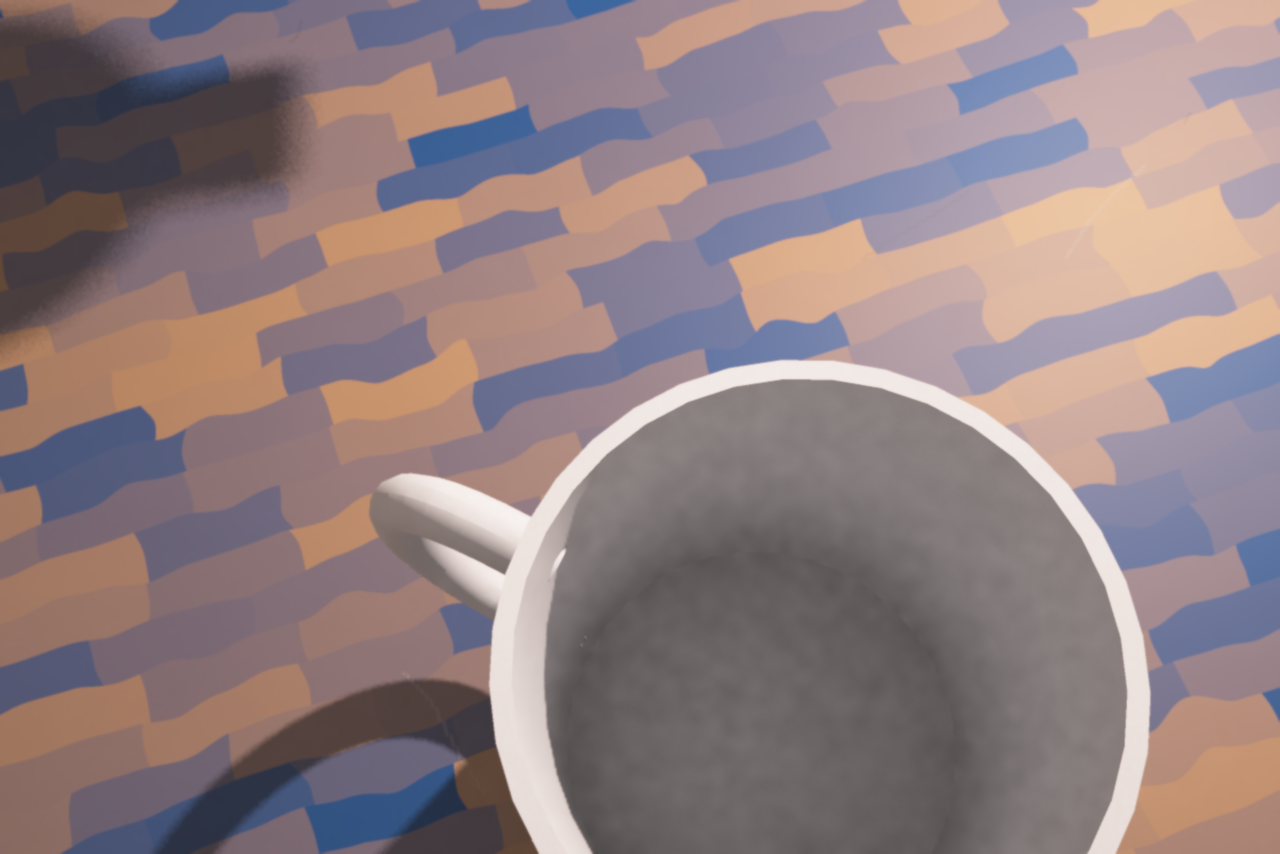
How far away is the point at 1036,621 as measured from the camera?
0.649 ft

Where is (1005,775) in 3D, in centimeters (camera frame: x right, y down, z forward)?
(6.6, 6.3, 21.7)

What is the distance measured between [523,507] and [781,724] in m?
0.077

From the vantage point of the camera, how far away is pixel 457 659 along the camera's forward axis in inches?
10.72

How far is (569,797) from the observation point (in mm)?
238

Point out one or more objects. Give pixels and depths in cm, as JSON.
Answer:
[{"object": "mug", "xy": [799, 628], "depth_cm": 26.9}]

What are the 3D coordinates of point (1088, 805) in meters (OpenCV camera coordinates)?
(0.062, 0.052, 0.167)

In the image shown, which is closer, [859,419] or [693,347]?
[859,419]

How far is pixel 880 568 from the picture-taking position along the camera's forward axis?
0.255m

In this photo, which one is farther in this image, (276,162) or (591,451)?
(276,162)

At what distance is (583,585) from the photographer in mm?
220

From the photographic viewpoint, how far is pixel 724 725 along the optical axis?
0.262m

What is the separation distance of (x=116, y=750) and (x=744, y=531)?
0.147m

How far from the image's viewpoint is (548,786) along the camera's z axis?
19.0 cm

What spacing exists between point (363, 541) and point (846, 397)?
0.141 metres

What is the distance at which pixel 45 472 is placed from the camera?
0.951 ft

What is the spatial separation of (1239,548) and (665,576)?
13.2 centimetres

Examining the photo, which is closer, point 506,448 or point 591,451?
point 591,451
